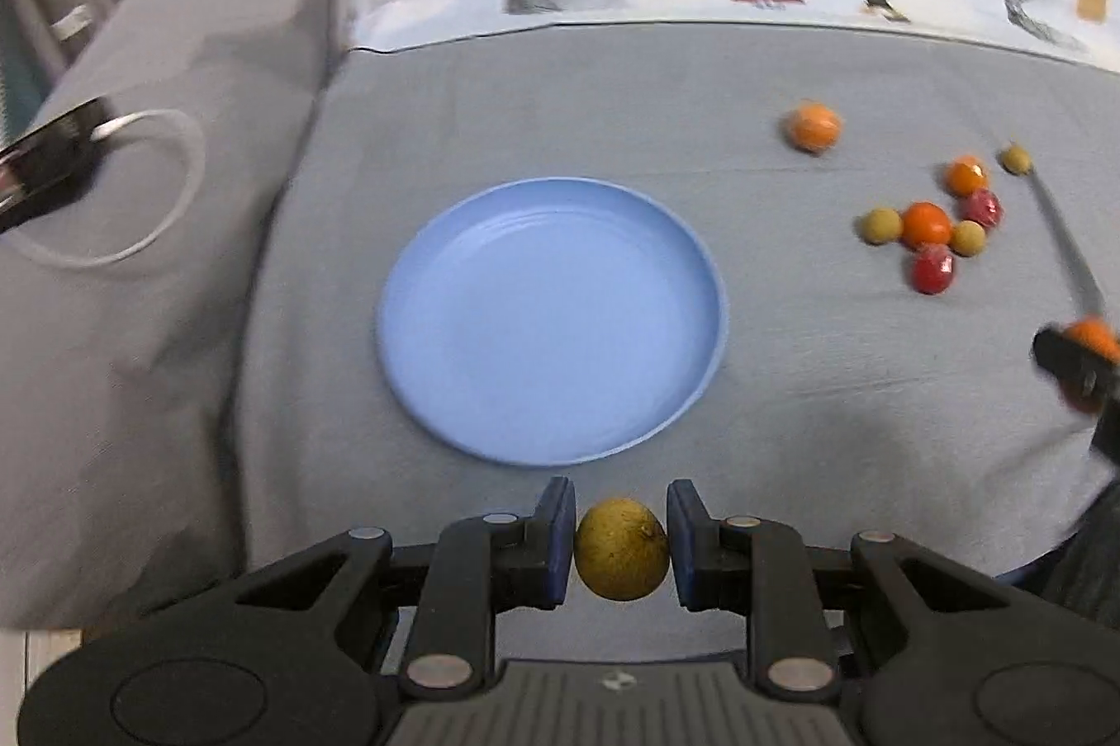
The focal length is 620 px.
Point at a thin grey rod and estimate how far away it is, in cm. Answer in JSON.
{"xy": [1066, 246], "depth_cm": 41.2}
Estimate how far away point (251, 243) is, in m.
0.337
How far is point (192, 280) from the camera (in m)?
0.268
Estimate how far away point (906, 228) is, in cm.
40.3
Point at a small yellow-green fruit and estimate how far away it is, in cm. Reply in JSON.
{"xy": [621, 561], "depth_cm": 12.0}
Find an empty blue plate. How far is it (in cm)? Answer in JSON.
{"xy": [548, 323], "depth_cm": 36.2}
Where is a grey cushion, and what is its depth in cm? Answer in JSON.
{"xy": [145, 189], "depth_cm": 24.7}
